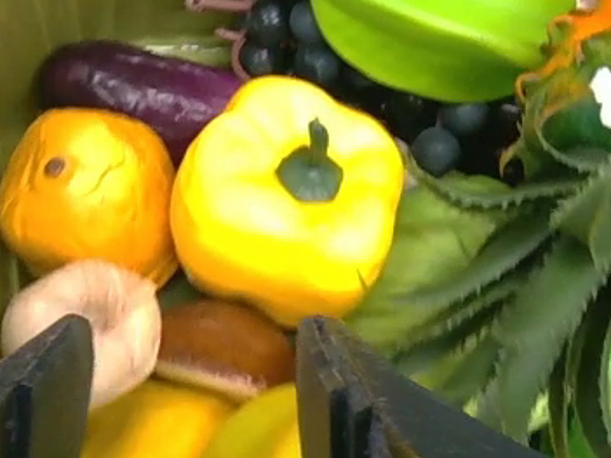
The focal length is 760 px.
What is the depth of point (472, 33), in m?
0.243
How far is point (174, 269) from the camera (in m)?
0.264
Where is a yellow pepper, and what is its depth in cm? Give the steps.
Location: (286, 190)
Edge pixels: (187, 156), (391, 245)
Span in the image = √((391 - 187)² + (245 - 156)²) = 223 px
Actual span ≈ 6.6 cm
Depth = focal length × actual span / span in the image = 760 × 6.6 / 223 = 22.5 cm
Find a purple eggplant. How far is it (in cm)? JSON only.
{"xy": [96, 74], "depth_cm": 27.5}
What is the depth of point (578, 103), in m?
0.204
